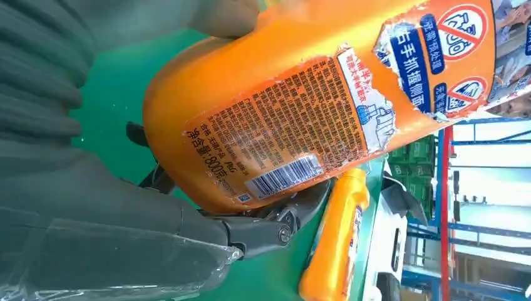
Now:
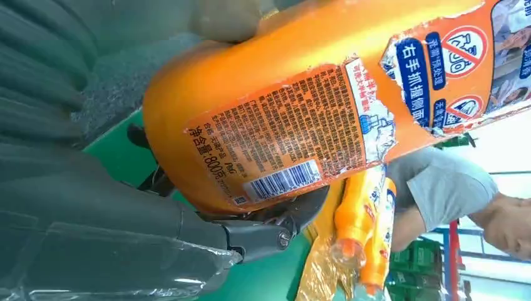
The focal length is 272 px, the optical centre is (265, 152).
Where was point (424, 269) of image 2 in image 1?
[419, 159]
